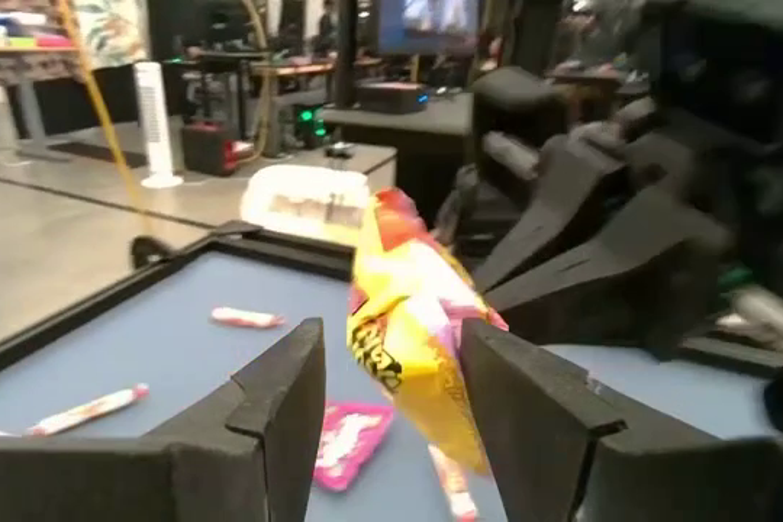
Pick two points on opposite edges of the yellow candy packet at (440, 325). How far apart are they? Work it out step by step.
Actual span ≈ 3.4 cm
Endpoints: (374, 377), (478, 297)
Apparent span = sqrt((478 - 374)^2 + (377 - 297)^2) = 131 px
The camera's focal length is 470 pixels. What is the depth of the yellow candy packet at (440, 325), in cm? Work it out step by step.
Depth = focal length * actual span / apparent span = 470 * 3.4 / 131 = 12.2 cm
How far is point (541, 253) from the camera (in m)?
0.16
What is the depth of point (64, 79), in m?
4.56
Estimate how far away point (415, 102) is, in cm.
100.9
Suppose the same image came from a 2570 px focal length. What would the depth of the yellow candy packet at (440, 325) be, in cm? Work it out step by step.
Depth = focal length * actual span / apparent span = 2570 * 3.4 / 131 = 66.7 cm
